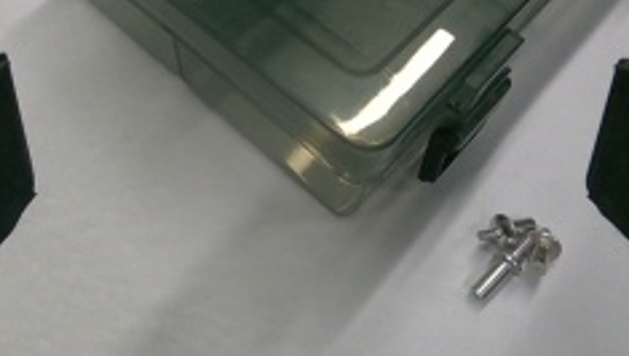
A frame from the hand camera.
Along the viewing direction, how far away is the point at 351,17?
0.14 m
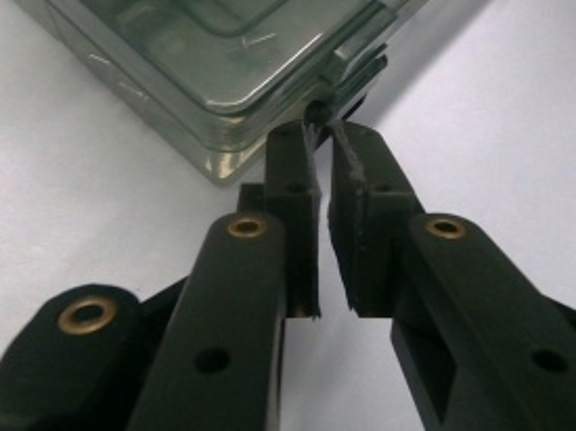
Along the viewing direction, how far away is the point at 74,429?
0.05 m
